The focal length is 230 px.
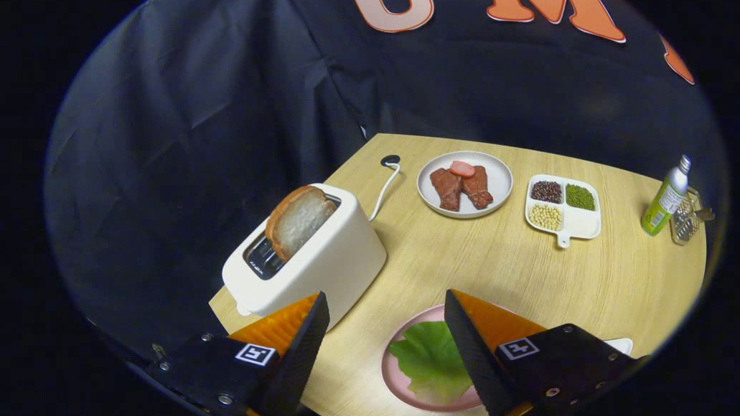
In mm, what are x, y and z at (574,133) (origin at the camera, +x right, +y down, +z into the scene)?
(548, -229, 424)

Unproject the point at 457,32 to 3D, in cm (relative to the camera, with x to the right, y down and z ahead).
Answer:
(22.8, -54.9, 43.3)

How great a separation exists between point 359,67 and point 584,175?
0.894m

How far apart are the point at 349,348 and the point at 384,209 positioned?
1.062ft

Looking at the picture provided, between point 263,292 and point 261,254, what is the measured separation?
6.8 centimetres

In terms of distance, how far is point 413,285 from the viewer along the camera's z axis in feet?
1.151

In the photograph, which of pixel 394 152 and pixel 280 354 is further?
pixel 394 152

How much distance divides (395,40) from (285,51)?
426mm

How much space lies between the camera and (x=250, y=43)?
0.570 meters

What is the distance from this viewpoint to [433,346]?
0.827 feet

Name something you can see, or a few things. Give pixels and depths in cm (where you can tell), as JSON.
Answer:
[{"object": "pink plate", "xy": [399, 381]}, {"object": "table", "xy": [492, 270], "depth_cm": 32.2}, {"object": "toaster", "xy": [321, 262], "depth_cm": 26.2}, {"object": "leafy greens", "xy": [429, 360], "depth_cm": 23.6}, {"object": "bread slice", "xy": [297, 220], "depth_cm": 24.9}]

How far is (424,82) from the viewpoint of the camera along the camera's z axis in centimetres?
68.5

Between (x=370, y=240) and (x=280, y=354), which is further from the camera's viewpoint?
(x=370, y=240)

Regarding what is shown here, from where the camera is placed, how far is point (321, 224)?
0.922ft

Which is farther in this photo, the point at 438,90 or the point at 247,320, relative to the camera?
the point at 438,90

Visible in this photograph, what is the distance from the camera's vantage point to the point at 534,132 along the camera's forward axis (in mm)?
528

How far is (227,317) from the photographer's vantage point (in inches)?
15.60

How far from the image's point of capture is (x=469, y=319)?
0.098 m
